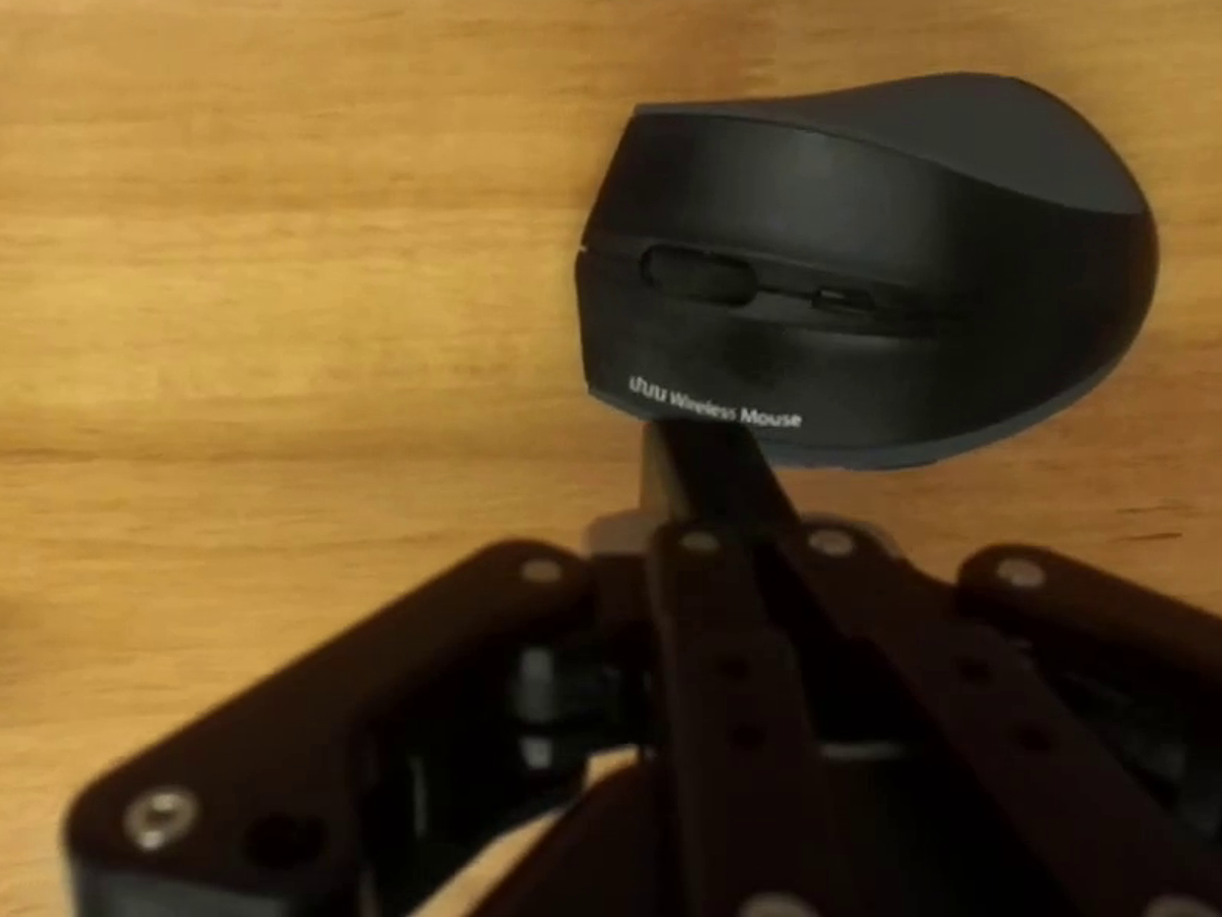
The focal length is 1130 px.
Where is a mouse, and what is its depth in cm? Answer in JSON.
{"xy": [867, 269], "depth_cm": 17.9}
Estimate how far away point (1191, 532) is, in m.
0.23
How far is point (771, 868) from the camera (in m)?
0.07
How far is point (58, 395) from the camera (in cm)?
22.1
